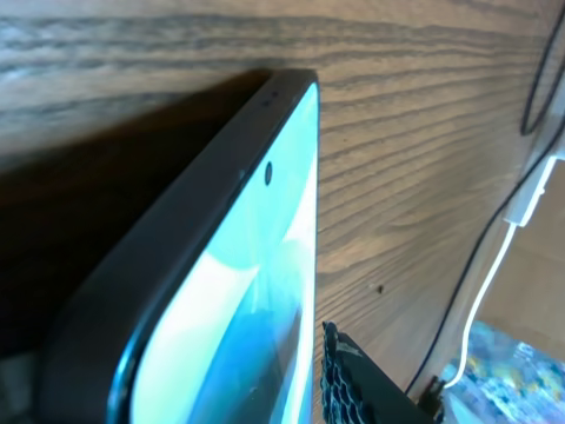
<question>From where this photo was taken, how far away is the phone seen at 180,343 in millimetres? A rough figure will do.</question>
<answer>About 49 millimeters</answer>
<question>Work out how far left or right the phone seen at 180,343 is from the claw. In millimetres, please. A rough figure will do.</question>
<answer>10 millimeters to the left</answer>
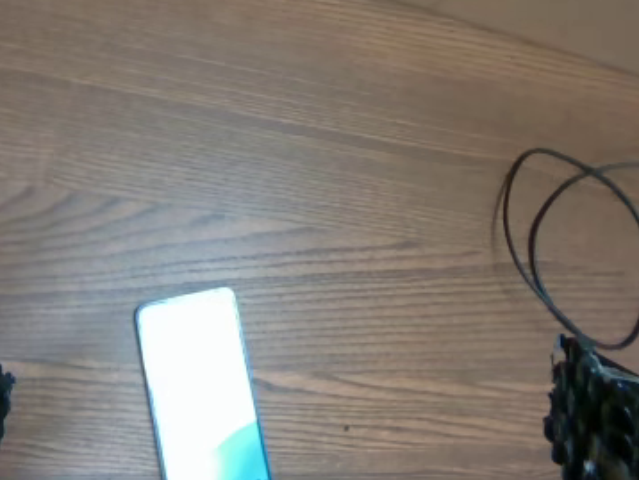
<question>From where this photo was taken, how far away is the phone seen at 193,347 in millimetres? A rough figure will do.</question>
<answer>About 429 millimeters</answer>
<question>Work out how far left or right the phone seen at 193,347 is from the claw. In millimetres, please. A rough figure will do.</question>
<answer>66 millimeters to the left</answer>
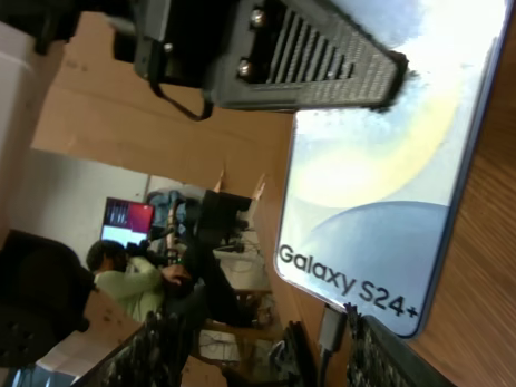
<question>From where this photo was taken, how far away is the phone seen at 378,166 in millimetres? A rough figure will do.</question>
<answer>About 145 millimeters</answer>
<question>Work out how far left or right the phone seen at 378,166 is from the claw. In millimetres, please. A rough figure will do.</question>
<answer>42 millimeters to the right</answer>
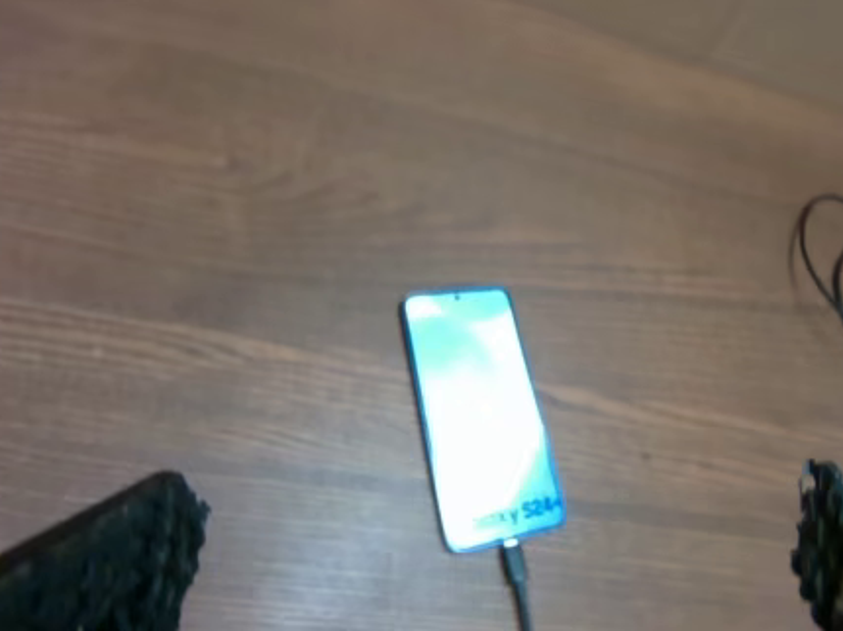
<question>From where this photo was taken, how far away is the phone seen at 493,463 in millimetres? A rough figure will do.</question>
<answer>About 379 millimeters</answer>
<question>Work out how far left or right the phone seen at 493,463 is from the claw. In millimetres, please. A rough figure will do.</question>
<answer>7 millimeters to the left</answer>
